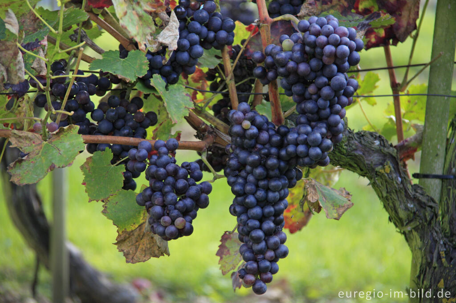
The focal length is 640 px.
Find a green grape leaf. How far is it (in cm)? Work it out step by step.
Position in the image: (43, 153)
Edge pixels: (7, 169), (81, 136)
Size in the image = sqrt((81 - 7)^2 + (169 - 136)^2) = 81 px
True size: about 8.2 cm
Depth = focal length * true size / size in the image = 640 * 8.2 / 81 = 64.8 cm
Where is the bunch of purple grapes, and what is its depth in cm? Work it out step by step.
Position in the image: (260, 192)
Edge pixels: (254, 110), (262, 292)
Size in the image = sqrt((262 - 254)^2 + (292 - 110)^2) = 182 px
True size: about 18.1 cm
Depth = focal length * true size / size in the image = 640 * 18.1 / 182 = 63.6 cm
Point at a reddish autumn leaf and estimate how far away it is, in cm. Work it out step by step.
Position in the image: (296, 209)
Edge pixels: (295, 232), (299, 181)
Size in the image = sqrt((299 - 295)^2 + (232 - 181)^2) = 51 px
True size: about 7.0 cm
Depth = focal length * true size / size in the image = 640 * 7.0 / 51 = 87.8 cm
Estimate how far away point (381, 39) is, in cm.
83.4
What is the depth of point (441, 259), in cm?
78.9
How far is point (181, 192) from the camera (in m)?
0.650
